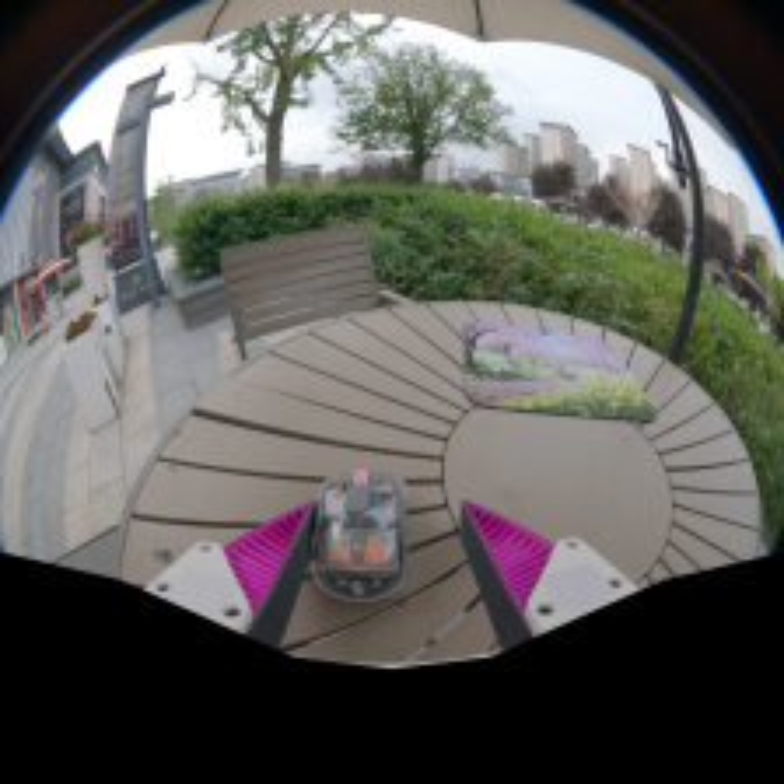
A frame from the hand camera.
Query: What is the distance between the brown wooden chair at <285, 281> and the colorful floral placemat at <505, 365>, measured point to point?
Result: around 74.6 cm
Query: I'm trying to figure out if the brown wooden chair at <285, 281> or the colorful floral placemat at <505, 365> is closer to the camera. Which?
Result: the colorful floral placemat
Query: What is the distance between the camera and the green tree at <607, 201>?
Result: around 374.3 cm
